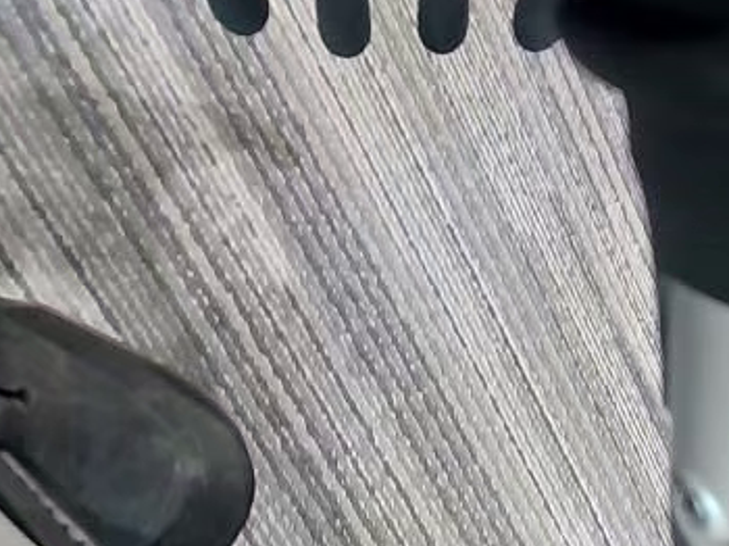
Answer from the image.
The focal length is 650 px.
| estimated depth of the point at [657, 136] | 6.2 centimeters |
| estimated depth of the point at [725, 384] | 6.9 centimeters |
| estimated depth of the point at [646, 94] | 6.0 centimeters |
| estimated depth of the point at [140, 367] | 20.5 centimeters |
